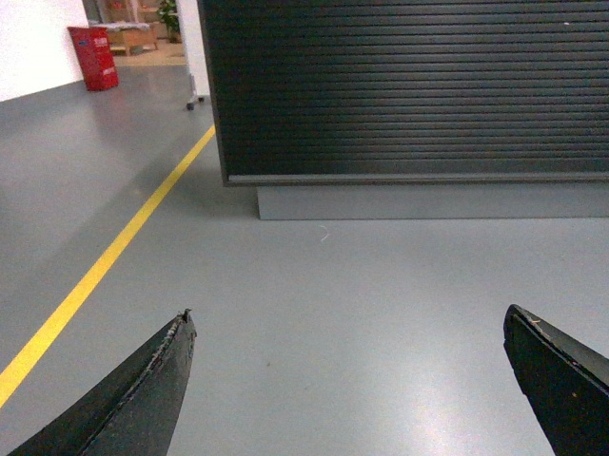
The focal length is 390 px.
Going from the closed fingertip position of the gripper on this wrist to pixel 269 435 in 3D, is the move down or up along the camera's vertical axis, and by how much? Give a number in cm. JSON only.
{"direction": "down", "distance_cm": 33.5}

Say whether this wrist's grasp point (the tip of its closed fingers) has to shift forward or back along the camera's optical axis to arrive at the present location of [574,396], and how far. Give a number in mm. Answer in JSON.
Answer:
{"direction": "back", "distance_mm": 24}

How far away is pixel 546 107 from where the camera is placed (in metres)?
1.07

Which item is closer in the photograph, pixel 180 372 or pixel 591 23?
pixel 180 372

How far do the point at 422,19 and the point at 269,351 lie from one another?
0.90 metres

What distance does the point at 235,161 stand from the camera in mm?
1172

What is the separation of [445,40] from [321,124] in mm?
393

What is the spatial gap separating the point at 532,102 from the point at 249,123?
805 millimetres

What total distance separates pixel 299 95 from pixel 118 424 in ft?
3.58

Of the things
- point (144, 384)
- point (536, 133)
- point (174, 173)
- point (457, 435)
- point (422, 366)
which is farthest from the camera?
point (174, 173)

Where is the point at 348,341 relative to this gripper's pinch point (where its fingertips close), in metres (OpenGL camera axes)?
(0.069, -0.217, -0.753)

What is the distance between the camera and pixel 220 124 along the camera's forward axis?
3.661ft

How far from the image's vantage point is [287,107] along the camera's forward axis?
3.570 ft

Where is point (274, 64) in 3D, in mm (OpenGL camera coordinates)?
(-108, 464, -1031)

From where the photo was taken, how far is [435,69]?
40.55 inches

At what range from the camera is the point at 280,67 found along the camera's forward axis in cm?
103.7

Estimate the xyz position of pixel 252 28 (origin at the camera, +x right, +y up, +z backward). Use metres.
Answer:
(-0.161, 0.539, -0.991)

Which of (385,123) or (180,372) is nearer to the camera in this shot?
(180,372)

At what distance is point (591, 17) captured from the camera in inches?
37.87

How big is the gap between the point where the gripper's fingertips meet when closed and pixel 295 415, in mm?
681

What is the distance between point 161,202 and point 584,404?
1.53 metres

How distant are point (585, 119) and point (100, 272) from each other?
1.46 meters

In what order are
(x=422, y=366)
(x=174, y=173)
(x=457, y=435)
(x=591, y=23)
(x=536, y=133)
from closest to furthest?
(x=457, y=435)
(x=422, y=366)
(x=591, y=23)
(x=536, y=133)
(x=174, y=173)

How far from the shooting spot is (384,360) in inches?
31.83

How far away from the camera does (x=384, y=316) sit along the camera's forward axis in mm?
920

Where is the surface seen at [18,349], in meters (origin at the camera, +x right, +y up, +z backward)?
(-0.664, -0.259, -0.847)
